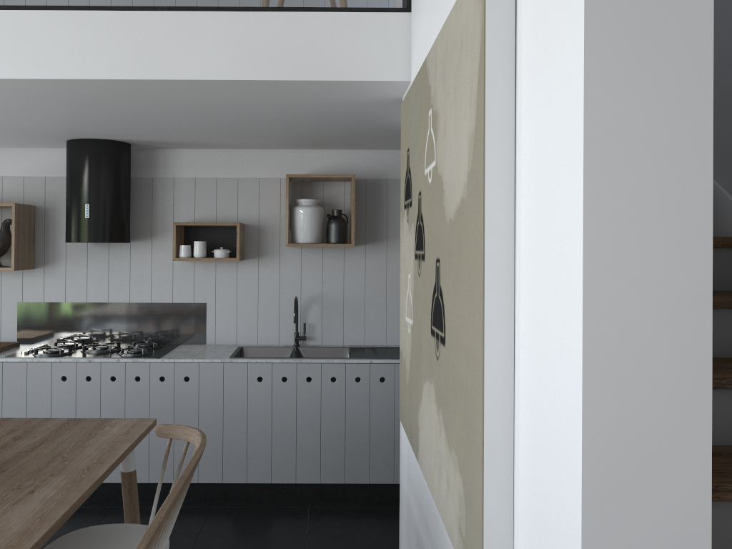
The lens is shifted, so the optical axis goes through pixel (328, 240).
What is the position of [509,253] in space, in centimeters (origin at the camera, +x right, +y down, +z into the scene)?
(33, 2, 115)

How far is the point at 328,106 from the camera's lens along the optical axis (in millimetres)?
3108

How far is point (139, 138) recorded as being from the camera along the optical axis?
4.08 metres

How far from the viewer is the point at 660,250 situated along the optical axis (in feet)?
2.79

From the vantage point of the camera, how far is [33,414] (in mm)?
3935

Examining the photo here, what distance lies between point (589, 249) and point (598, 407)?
0.69ft

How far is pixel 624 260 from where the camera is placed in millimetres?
850

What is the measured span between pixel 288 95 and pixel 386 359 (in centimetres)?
186

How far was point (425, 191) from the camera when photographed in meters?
1.83

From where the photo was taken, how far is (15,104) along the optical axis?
3.11 metres

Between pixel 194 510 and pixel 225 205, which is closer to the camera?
pixel 194 510

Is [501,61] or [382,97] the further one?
[382,97]

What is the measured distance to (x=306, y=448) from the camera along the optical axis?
394 cm

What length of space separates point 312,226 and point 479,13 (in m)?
3.11

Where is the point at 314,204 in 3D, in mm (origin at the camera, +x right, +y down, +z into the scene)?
(-106, -250, 4315)

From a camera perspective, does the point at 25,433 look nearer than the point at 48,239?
Yes

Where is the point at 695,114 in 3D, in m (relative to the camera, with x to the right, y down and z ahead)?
(0.49, -0.17, 0.85)

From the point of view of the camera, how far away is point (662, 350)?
33.5 inches

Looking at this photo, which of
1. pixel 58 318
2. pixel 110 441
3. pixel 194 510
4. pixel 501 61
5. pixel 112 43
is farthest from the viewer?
pixel 58 318

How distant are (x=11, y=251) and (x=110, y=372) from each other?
1305 mm

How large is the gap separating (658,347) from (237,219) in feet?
12.6

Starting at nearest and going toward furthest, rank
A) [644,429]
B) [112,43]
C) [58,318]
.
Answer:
[644,429] → [112,43] → [58,318]

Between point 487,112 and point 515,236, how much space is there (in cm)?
23
